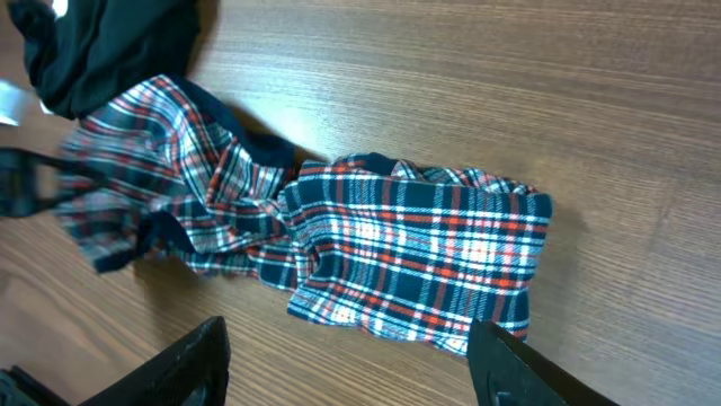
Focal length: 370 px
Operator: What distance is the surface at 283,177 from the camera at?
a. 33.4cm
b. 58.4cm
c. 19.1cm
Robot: a
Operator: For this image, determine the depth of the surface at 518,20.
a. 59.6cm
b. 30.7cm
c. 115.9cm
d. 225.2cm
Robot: b
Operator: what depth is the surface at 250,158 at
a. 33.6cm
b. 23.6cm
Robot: a
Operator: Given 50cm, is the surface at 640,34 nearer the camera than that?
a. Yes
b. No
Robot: a
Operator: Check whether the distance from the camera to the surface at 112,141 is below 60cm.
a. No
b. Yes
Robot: b
